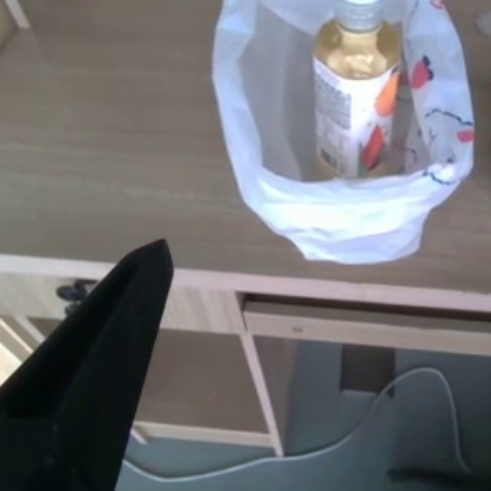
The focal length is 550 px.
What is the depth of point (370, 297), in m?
0.45
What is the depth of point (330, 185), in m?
0.38
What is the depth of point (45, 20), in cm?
64.0
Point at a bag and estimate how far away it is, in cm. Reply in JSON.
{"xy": [352, 220], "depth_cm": 40.4}
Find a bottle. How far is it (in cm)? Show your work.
Pixel: (358, 42)
Edges: (315, 76), (398, 76)
Span in pixels = 398 - 315 = 83 px
Actual span ≈ 6.4 cm
Distance from the camera = focal length × actual span / span in pixels = 550 × 6.4 / 83 = 42.4 cm
